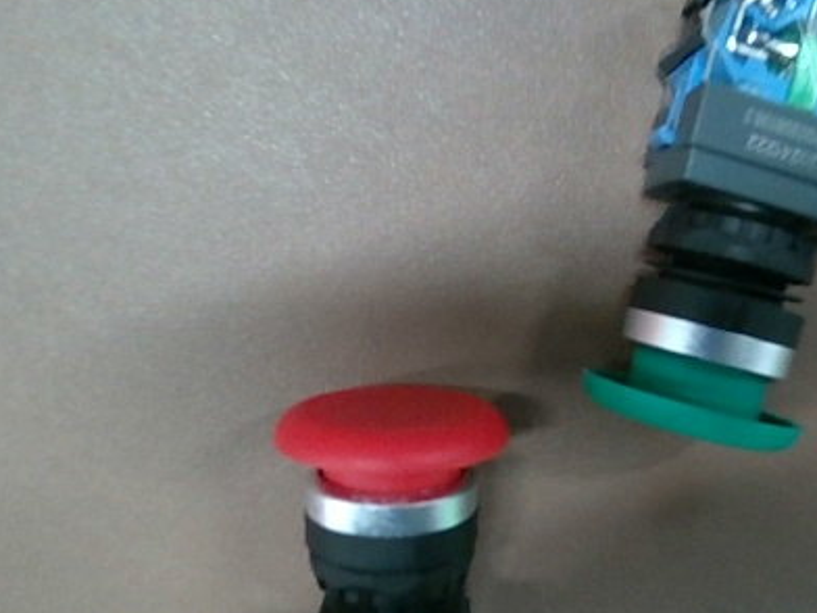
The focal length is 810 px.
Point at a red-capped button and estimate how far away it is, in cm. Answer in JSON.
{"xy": [384, 443], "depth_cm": 12.7}
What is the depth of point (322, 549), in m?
0.131
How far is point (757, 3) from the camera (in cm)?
12.3
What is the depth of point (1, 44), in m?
0.136
